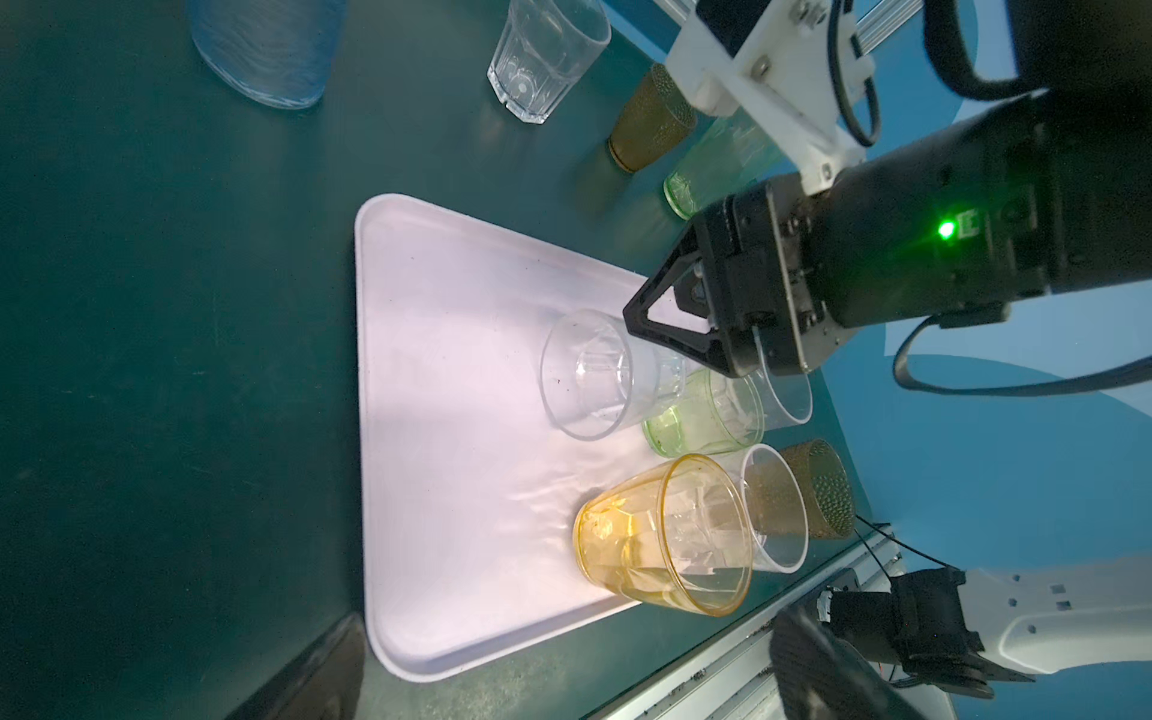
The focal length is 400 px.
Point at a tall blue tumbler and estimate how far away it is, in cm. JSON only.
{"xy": [266, 43], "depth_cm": 20.8}
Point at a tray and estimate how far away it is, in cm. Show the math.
Location: (477, 481)
Opposite edges: (505, 229), (517, 649)
Apparent span = √((517 − 505)² + (649 − 229)²) = 420 px
Real span ≈ 26.7 cm
Depth = focal length × real span ÷ apparent span = 400 × 26.7 ÷ 420 = 25.4 cm
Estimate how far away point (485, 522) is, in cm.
24.1
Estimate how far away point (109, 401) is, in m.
0.163
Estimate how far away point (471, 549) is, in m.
0.232
